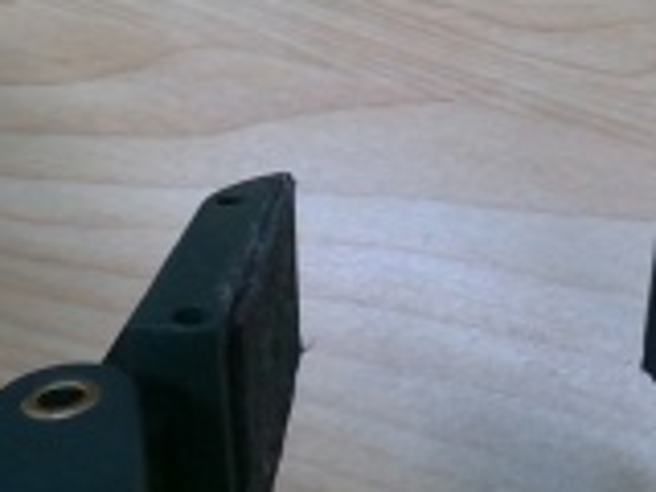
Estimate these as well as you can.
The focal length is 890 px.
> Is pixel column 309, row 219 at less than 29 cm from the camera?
Yes
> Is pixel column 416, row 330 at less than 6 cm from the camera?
No
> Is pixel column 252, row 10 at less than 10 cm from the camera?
No
